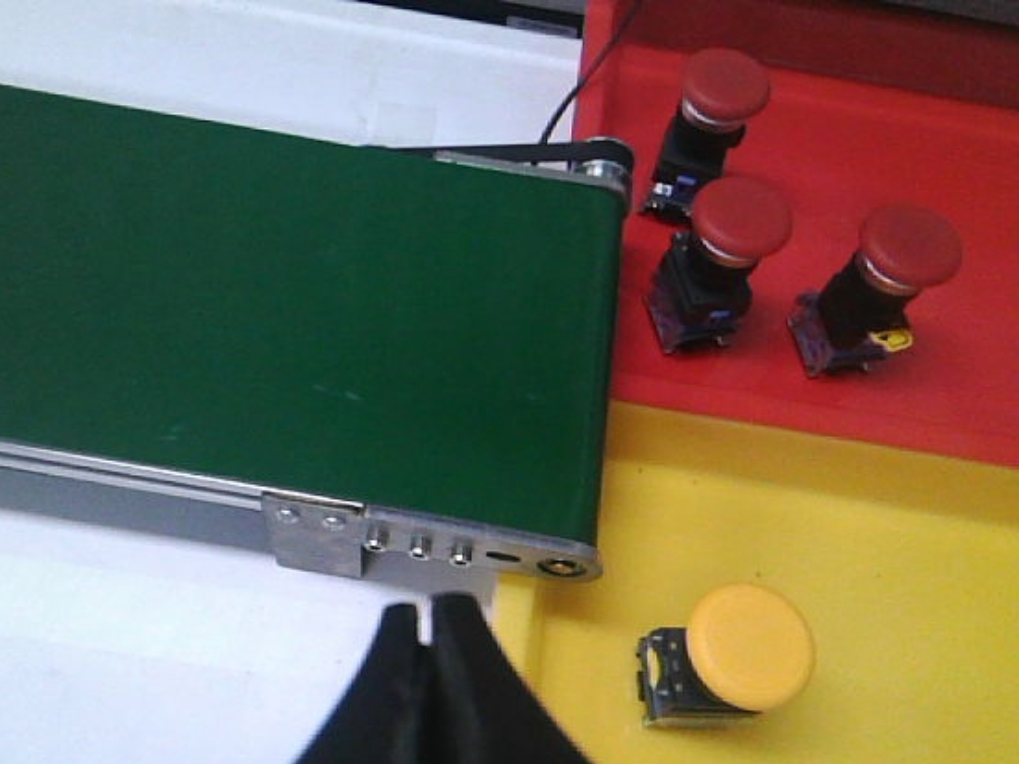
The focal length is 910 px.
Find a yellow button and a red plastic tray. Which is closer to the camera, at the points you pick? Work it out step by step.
Yellow button: pixel (749, 642), depth ≈ 27.4 cm
Red plastic tray: pixel (844, 147), depth ≈ 47.4 cm
Comparison: 27.4 < 47.4
Answer: yellow button
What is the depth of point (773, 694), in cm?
26.8
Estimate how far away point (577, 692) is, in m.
0.343
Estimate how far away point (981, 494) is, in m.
0.370
